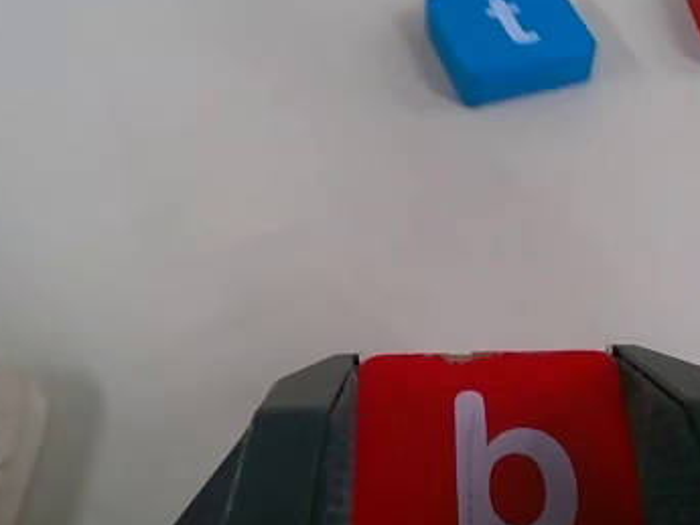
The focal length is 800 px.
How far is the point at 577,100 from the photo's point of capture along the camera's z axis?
0.599 ft

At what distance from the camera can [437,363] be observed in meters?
0.10

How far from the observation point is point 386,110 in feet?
0.61

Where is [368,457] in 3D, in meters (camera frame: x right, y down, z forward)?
(0.002, 0.023, 0.094)

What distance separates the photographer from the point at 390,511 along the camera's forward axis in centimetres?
9.0

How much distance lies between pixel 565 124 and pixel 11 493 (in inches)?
5.19

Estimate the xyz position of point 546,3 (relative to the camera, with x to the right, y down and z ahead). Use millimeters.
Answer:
(47, -62, 190)

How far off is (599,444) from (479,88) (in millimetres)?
110

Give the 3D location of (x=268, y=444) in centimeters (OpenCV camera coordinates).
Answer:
(-0.7, 1.7, 7.5)

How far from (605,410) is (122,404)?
0.09 m

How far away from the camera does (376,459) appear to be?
0.09 meters

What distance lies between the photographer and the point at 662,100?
18.0cm

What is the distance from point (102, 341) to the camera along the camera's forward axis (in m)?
0.15

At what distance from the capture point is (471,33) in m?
0.19

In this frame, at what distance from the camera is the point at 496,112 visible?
182mm
